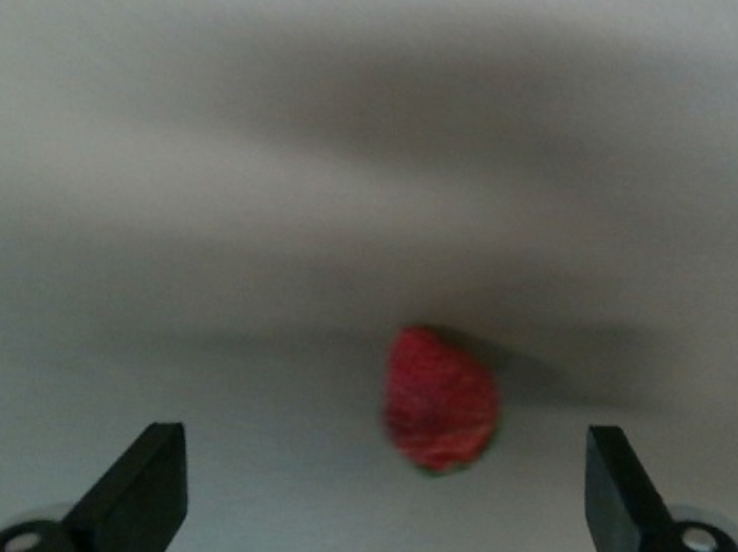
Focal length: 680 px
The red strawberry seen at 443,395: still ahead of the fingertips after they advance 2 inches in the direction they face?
no
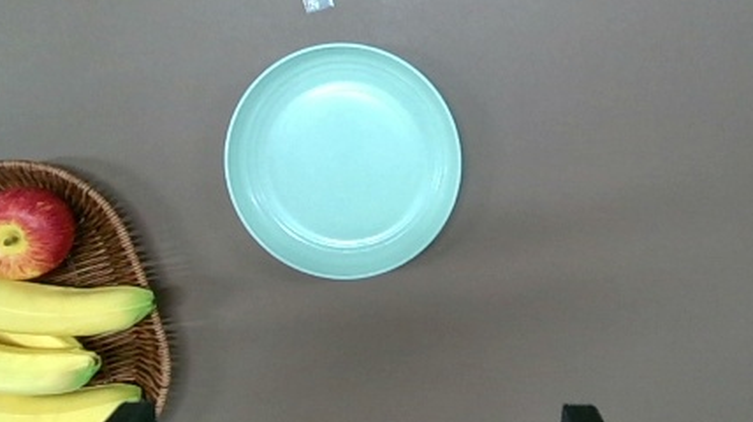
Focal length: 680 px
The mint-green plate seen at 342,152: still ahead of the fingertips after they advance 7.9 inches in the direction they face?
yes
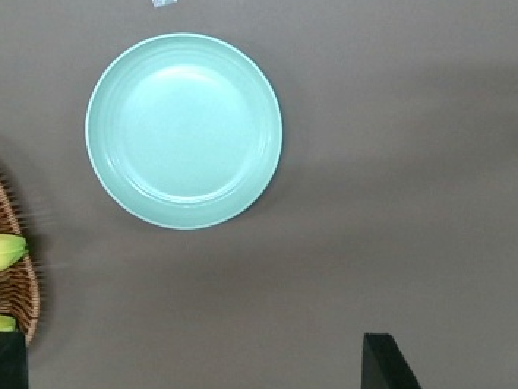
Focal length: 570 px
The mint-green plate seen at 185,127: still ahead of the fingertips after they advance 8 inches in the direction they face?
yes
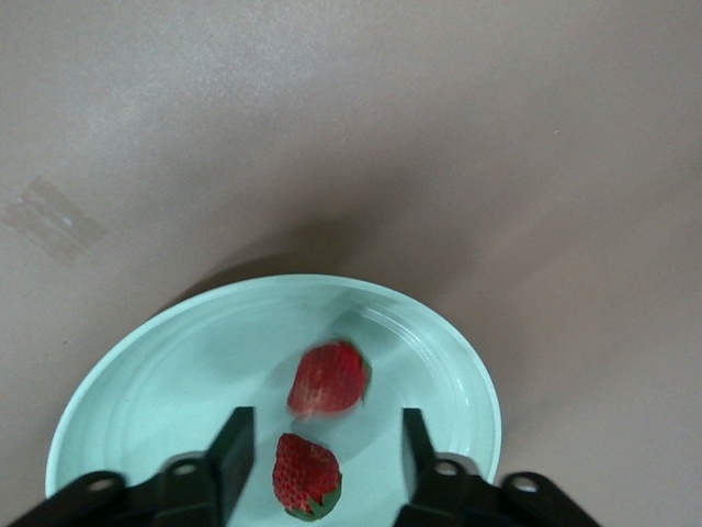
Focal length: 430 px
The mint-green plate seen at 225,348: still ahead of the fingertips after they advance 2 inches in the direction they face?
no
